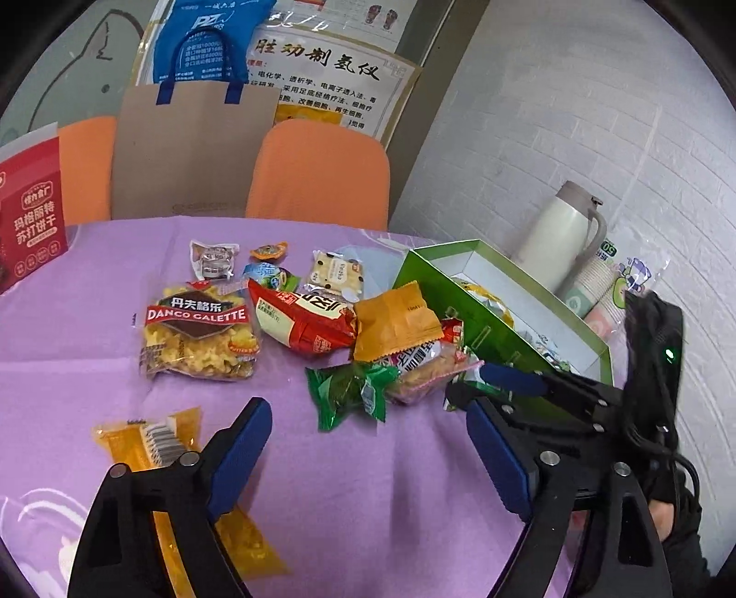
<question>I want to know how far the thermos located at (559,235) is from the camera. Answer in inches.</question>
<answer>17.8 inches.</answer>
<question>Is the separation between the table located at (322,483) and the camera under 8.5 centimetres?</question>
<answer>No.</answer>
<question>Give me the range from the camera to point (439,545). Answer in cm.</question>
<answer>13.8 centimetres.</answer>
